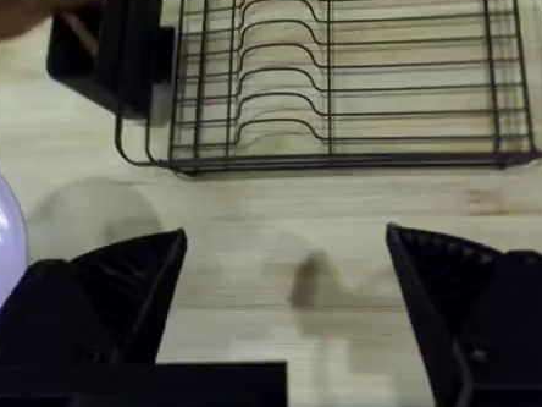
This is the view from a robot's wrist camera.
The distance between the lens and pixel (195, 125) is 19.8 inches.
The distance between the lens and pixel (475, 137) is 17.6 inches.
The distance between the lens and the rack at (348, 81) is 19.1 inches.
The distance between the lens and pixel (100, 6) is 16.9 inches.
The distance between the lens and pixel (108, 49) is 15.9 inches.
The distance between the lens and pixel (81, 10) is 16.4 inches.
